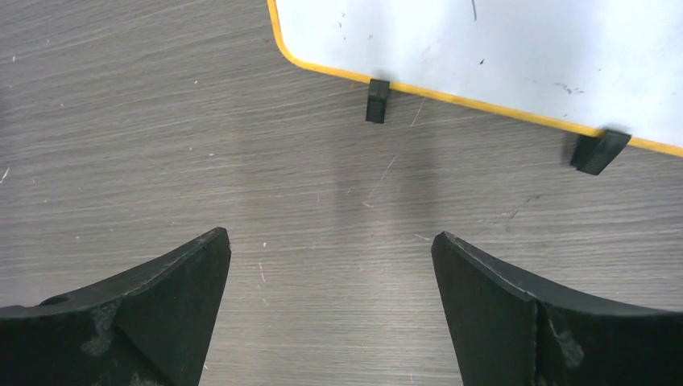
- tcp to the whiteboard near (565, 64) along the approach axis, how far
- That'd be 8.9 cm.
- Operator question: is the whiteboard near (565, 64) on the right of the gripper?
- yes
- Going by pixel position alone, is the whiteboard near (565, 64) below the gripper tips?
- No.
